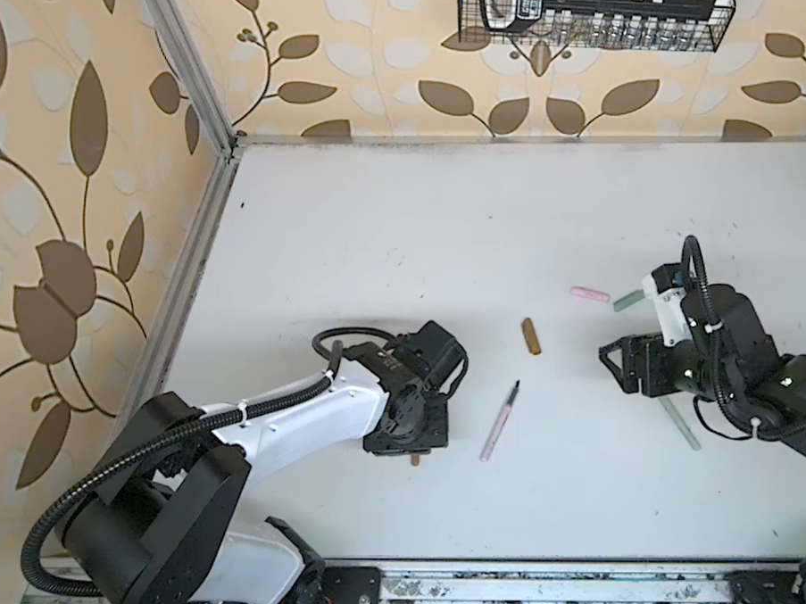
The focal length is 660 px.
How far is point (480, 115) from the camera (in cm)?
122.6
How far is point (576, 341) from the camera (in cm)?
96.6
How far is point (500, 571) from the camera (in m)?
0.779
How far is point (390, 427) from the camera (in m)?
0.647
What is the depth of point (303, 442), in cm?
53.0
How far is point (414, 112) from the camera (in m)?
1.212
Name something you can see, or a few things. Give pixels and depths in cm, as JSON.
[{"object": "brown pen cap", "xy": [533, 342], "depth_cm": 96.1}, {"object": "black socket holder tool", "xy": [606, 6], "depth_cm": 85.5}, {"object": "pink fountain pen", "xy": [499, 426], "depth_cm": 88.3}]
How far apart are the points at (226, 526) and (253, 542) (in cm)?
15.3
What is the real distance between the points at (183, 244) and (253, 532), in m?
0.666
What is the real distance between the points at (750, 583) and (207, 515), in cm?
63.3
